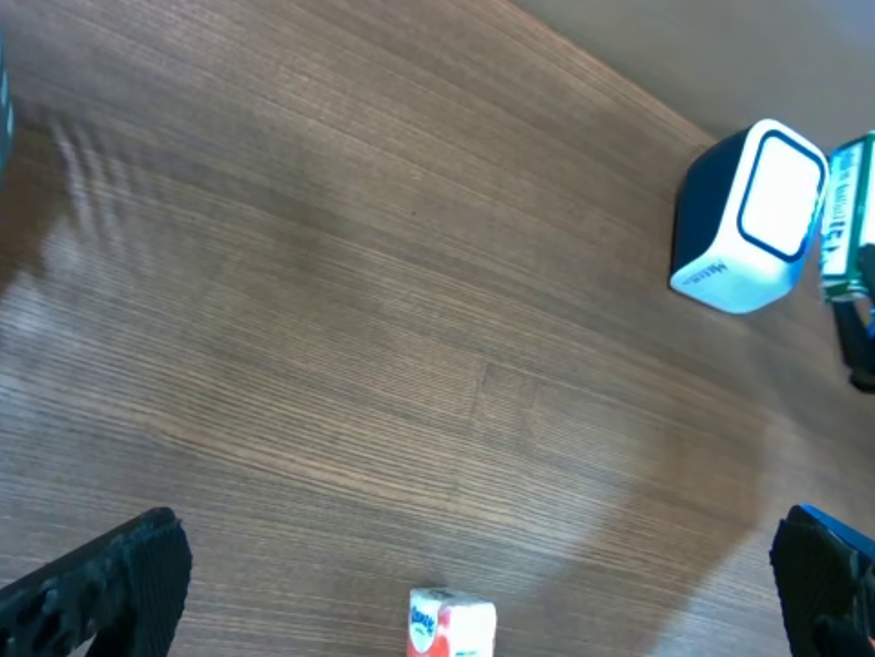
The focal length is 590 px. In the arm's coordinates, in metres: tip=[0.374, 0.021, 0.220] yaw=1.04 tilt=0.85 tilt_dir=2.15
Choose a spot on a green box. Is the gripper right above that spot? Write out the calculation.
Green box: at (866, 185)
Going straight down, the gripper lands at: (272, 510)
Gap right in the image ≈ 0.297 m
Gap up in the image ≈ 0.189 m
Image right, in the arm's axes = (cos(yaw), sin(yaw)) = (cos(1.04), sin(1.04)) = (0.506, 0.862)
Image up, in the arm's axes = (-sin(yaw), cos(yaw)) = (-0.862, 0.506)
Move = gap right × image right + gap up × image up = 0.297 × (0.506, 0.862) + 0.189 × (-0.862, 0.506) = (-0.013, 0.352) m
Target = tip + move = (0.374, 0.021) + (-0.013, 0.352) = (0.361, 0.373) m
Length of the move = √((-0.013)² + 0.352²) = 0.352 m
Lined up (within 0.02 m)? 0.352 ≥ 0.02, so no
